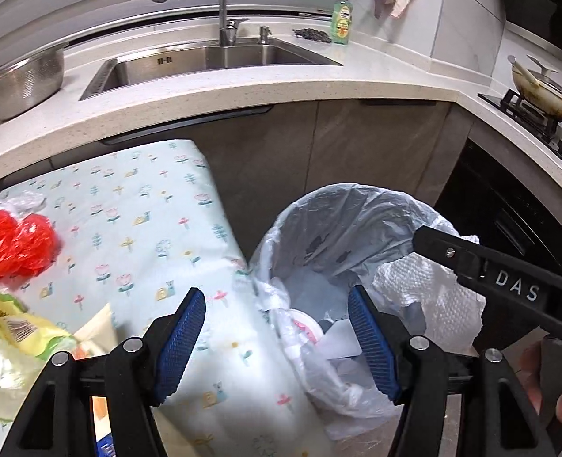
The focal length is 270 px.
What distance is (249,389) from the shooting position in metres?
0.165

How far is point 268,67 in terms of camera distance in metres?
0.468

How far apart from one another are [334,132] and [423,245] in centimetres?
46.1

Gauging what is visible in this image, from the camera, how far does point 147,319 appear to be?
0.193m

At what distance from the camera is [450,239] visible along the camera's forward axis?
13.4cm

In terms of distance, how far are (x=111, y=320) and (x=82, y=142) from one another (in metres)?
0.319

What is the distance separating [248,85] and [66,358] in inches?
16.82

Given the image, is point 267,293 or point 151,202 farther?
point 151,202

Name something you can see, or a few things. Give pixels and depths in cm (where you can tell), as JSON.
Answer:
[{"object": "table", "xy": [150, 214], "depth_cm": 27.1}, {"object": "white block", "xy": [340, 339]}, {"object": "red bag", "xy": [9, 245]}]

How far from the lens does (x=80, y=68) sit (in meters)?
0.564

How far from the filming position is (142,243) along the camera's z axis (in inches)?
9.62

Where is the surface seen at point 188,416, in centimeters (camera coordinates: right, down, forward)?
(-6.2, 13.0, 14.6)

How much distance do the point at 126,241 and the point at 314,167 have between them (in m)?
0.458

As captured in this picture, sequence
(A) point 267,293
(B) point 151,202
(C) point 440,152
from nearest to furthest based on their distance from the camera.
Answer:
1. (A) point 267,293
2. (B) point 151,202
3. (C) point 440,152

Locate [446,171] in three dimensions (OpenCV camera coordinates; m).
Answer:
(0.559, -0.185, 0.778)

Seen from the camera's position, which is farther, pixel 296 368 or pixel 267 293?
pixel 267 293

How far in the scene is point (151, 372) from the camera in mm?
66

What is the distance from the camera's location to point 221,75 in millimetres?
419
